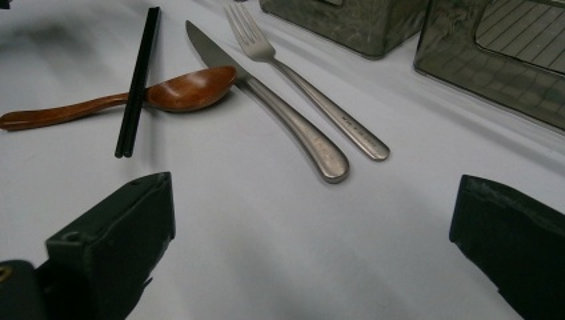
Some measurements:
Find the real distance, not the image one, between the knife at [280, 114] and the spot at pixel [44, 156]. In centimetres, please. Approximately 16.5cm
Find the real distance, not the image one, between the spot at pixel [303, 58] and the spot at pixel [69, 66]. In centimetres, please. Approximately 22.1cm
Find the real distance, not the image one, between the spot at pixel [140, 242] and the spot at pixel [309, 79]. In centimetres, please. Approximately 17.9cm
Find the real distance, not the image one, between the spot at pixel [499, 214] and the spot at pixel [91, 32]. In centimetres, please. Approximately 38.7cm
